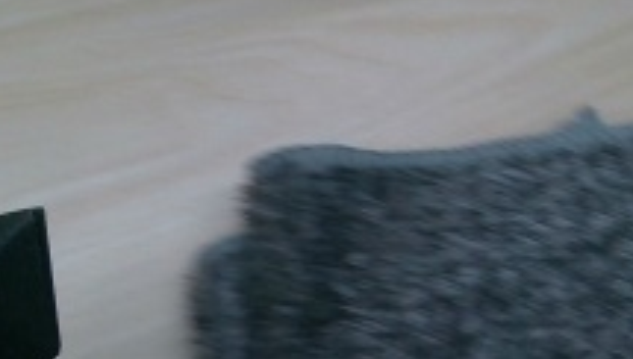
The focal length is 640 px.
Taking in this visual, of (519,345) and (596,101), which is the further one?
(596,101)

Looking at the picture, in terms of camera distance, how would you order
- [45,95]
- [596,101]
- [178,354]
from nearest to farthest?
[178,354]
[45,95]
[596,101]

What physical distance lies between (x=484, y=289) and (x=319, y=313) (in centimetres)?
4.3

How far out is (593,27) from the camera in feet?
0.727

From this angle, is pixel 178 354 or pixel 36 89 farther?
pixel 36 89

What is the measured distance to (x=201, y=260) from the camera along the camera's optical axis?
6.17 inches

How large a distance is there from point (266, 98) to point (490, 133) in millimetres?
67

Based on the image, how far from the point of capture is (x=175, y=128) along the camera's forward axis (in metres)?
0.177

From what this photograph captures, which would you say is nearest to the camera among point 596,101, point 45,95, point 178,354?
point 178,354

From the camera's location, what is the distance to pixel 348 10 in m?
0.211

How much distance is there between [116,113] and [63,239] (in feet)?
0.132

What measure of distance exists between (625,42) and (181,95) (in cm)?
15.0

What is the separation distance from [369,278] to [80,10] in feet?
0.397

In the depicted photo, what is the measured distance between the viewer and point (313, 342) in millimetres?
147

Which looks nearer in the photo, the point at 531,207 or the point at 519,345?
the point at 519,345

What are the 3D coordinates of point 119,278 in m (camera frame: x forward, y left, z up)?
(0.151, 0.047, -0.024)

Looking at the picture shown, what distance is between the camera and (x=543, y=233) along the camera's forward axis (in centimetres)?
17.3

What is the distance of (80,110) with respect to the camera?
17.6 centimetres

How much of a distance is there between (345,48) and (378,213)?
0.060m

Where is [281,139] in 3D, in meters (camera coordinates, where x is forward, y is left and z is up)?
(0.179, 0.010, 0.011)

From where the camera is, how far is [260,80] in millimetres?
190

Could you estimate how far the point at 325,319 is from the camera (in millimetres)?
150

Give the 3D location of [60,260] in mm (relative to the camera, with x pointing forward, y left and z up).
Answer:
(152, 62, -19)
